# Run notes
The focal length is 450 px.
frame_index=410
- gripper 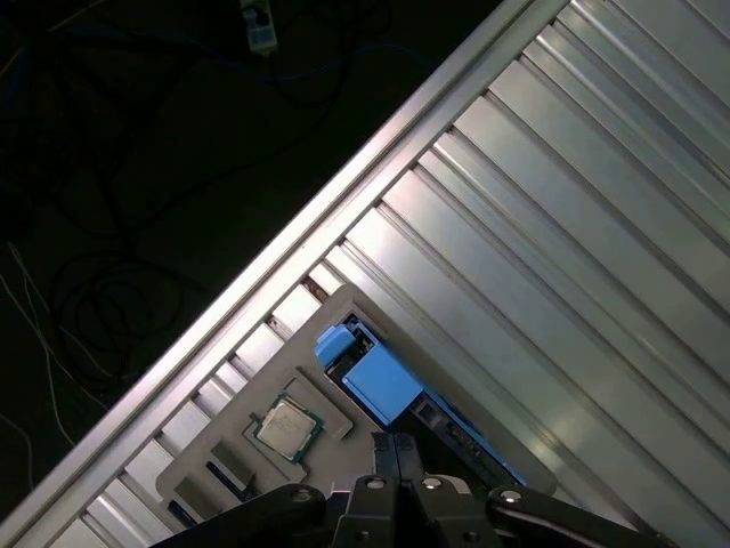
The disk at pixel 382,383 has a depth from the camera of 17.9 centimeters.
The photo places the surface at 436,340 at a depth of 33.8 centimeters.
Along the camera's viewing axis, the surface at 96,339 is 114.6 centimeters out.
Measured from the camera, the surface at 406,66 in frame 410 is 117.1 centimeters away.
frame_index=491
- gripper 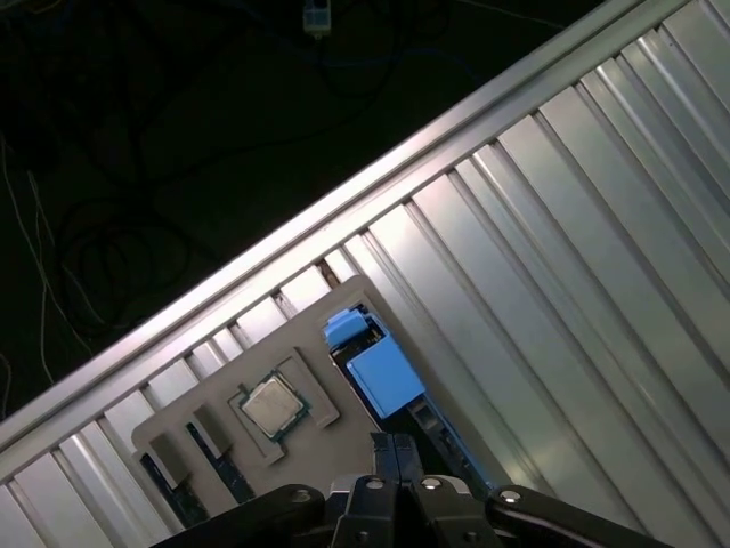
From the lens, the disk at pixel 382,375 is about 17.5 centimeters away.
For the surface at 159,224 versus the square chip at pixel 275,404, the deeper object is the surface at 159,224.
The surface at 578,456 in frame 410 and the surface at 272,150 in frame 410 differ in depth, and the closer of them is the surface at 578,456 in frame 410.
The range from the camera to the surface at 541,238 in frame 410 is 34.2 centimeters.
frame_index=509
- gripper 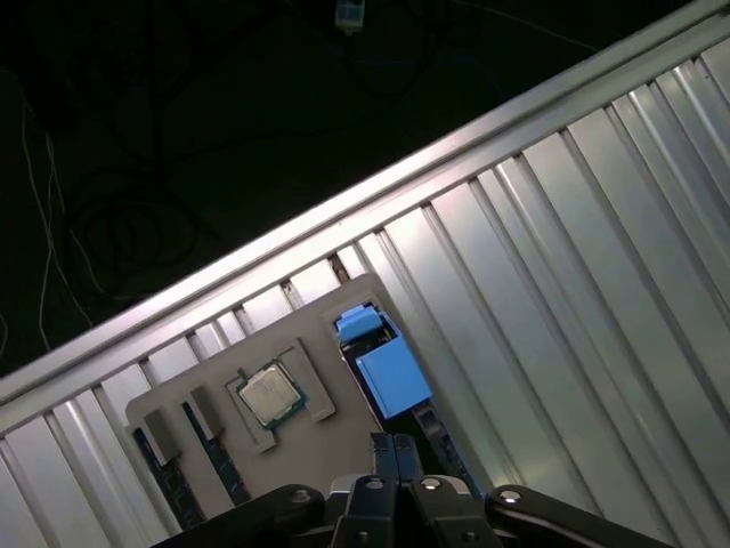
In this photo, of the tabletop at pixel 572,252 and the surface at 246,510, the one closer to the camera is the surface at 246,510.
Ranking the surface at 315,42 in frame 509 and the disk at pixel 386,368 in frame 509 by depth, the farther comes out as the surface at 315,42 in frame 509.
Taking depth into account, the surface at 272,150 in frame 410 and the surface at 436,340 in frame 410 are 94.0 centimeters apart.
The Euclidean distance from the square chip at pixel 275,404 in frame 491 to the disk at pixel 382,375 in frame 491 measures 16.0 centimeters.
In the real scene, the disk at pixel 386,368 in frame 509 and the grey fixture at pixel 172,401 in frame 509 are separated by 21.4 centimeters, point to point.
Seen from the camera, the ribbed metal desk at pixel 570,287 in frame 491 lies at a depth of 33.7 centimeters.
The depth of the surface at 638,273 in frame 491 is 33.8 centimeters.
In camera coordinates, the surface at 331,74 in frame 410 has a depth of 116.2 centimeters.
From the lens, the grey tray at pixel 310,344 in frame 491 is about 32.5 centimeters away.
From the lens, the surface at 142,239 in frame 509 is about 114.3 centimeters away.
